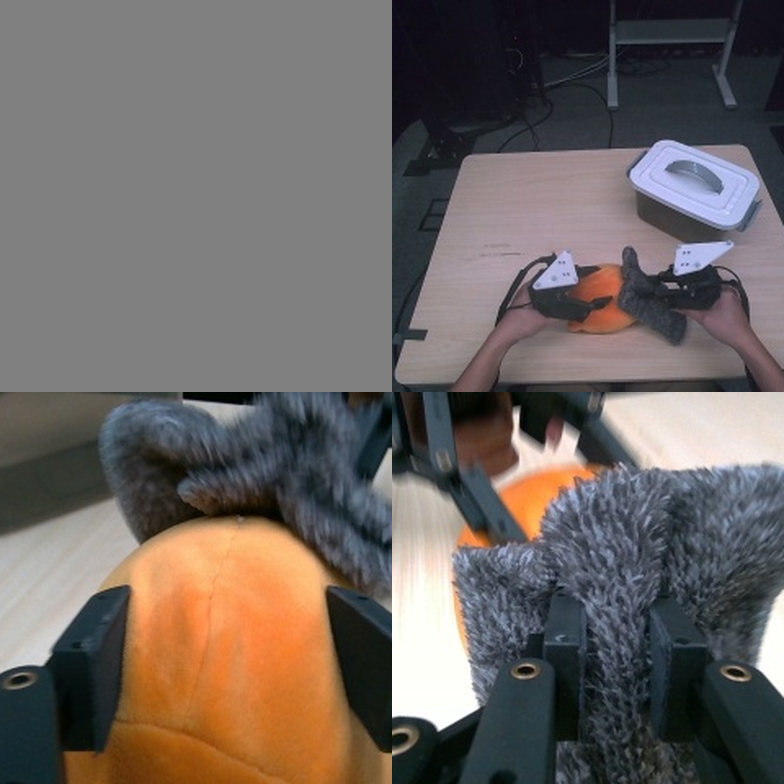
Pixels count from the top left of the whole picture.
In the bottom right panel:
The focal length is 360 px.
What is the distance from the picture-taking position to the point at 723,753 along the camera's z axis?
0.064 metres

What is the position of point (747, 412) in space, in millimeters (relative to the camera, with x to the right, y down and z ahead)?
(202, -223, 456)

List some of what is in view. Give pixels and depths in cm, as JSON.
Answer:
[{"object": "grey cloth", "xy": [660, 556], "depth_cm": 8.4}, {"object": "orange plush", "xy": [526, 490], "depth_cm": 13.8}]

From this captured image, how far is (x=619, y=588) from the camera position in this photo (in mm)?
82

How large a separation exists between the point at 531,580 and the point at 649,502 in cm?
3.4

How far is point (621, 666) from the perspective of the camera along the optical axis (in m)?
0.083

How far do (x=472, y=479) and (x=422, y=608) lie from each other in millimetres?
139

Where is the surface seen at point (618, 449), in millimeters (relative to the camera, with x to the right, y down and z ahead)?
(14, -63, 162)

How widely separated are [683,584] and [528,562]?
0.039 meters

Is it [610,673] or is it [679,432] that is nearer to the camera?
[610,673]

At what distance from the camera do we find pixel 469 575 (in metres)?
0.088

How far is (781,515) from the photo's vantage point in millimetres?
85

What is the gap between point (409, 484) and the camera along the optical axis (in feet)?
1.149

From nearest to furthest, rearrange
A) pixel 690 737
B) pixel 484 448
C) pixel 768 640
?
1. pixel 690 737
2. pixel 484 448
3. pixel 768 640

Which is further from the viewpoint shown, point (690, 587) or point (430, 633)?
point (430, 633)

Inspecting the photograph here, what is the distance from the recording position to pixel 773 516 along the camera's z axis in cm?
8.4

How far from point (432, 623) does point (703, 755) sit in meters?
0.207

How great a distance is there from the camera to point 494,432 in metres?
0.198
